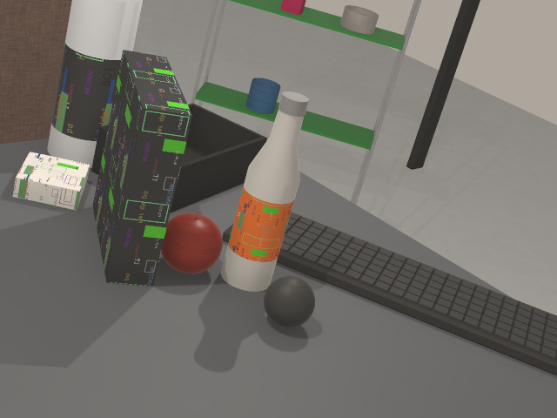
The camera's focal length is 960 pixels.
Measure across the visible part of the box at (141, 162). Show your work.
Physical size ≈ 26.9 cm
Endpoints: (118, 282), (162, 56)
Size in the image = √((162 − 118)² + (282 − 56)²) = 230 px
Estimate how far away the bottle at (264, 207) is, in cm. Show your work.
Physical size ≈ 23.6 cm
Endpoints: (241, 289), (297, 93)
Size in the image = √((297 − 241)² + (289 − 93)²) = 204 px
Distance = focal length × physical size ÷ size in the image = 960 × 23.6 ÷ 204 = 111.1 cm
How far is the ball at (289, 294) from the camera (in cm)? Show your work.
Physical size ≈ 5.5 cm
Endpoints: (289, 275), (289, 326)
Size in the image = 326 − 275 = 51 px
Distance = focal length × physical size ÷ size in the image = 960 × 5.5 ÷ 51 = 103.5 cm
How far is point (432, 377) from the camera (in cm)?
103.7
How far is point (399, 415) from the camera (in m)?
0.956
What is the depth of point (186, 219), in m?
1.081
